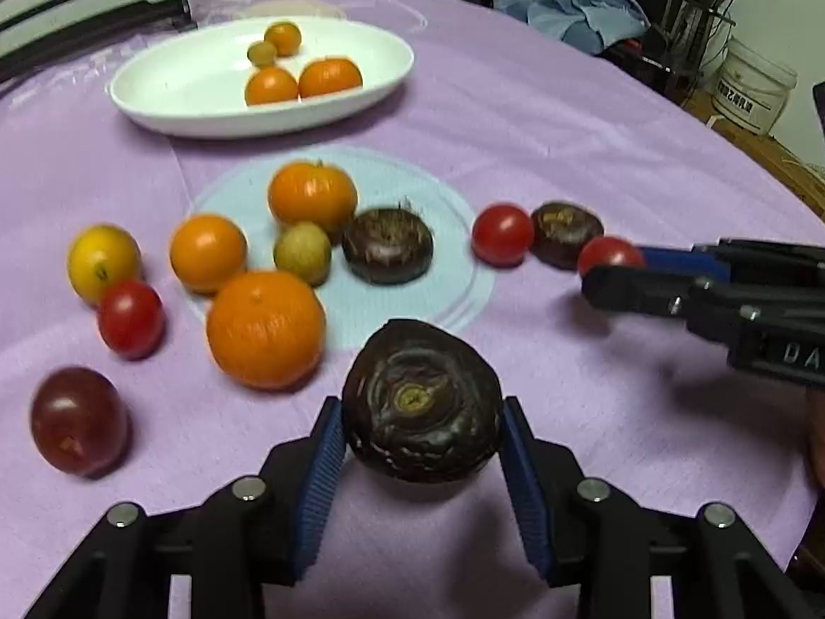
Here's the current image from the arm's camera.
**Question:** Splitting the image with a vertical line between the yellow fruit @ (101, 256) and the red tomato @ (504, 229), is the red tomato @ (504, 229) in the left or right part?
**Answer:** Right.

**Question:** Which side of the yellow fruit @ (101, 256), right or left from the camera's view, can a gripper come in from sideways with no risk of bumping the red tomato @ (504, 229)?
**Answer:** Left.

**Question:** Suppose the white plate @ (184, 85) gets nudged to the right in the picture; would it end up more centred?
**Answer:** Yes.

**Question:** Hooking the white plate @ (184, 85) and towing it rightward across the picture would take it which way, toward the centre or away from the centre?
**Answer:** Toward the centre.

